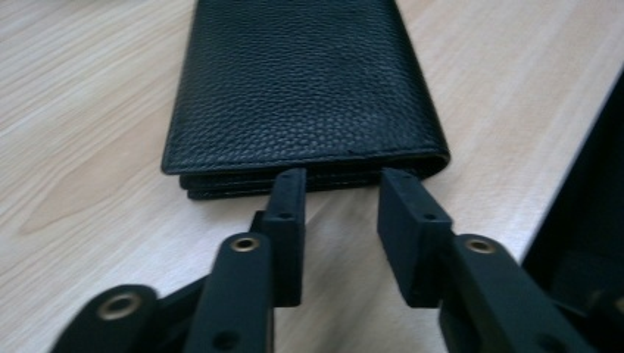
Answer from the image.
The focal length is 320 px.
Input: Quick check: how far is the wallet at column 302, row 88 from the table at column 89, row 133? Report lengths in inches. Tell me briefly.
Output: Best guess: 3.8 in.
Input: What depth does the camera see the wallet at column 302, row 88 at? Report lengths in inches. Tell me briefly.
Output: 4.3 in, roughly.
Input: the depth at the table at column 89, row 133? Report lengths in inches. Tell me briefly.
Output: The table at column 89, row 133 sits about 5.4 in away.
